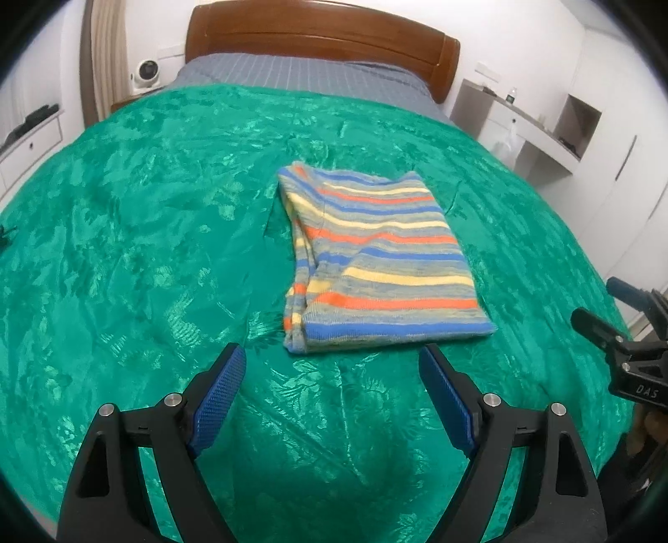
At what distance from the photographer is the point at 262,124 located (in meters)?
0.459

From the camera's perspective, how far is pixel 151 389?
0.134m

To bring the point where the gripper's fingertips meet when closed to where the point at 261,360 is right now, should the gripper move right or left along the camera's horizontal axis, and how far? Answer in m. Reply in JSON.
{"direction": "left", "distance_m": 0.048}

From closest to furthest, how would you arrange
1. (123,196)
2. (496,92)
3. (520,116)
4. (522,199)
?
(123,196) → (522,199) → (520,116) → (496,92)

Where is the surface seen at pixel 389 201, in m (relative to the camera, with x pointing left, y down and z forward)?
(-0.073, -0.094, 0.304)

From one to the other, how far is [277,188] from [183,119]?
0.416 m

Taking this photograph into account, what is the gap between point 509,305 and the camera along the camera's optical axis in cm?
25.0

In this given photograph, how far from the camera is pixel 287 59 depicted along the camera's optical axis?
106.3 centimetres

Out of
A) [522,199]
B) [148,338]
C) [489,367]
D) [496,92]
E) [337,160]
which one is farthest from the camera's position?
[496,92]

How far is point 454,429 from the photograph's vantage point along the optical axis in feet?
0.225

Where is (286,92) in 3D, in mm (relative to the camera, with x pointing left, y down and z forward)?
(160, -664, 743)

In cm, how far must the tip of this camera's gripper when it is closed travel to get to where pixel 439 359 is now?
5.7

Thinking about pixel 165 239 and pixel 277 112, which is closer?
pixel 165 239

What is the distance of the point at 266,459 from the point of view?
0.127 metres

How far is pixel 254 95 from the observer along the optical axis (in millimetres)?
667

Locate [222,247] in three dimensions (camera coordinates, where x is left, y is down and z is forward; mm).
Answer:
(102, -28, 226)

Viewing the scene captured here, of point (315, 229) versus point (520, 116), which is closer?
point (315, 229)

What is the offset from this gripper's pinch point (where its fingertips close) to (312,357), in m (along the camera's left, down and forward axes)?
(0.013, 0.023, 0.047)

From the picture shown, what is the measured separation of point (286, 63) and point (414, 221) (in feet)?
4.540

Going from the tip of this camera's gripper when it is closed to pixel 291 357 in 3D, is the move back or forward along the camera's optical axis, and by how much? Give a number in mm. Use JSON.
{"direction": "forward", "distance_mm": 44}

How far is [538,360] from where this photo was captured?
0.672 ft

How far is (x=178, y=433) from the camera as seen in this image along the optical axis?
0.176ft

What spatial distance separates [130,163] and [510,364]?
585 mm

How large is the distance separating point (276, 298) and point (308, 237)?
0.067 meters

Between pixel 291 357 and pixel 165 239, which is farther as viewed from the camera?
pixel 165 239

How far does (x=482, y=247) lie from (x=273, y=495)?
0.363 meters

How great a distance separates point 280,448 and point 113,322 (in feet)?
0.544
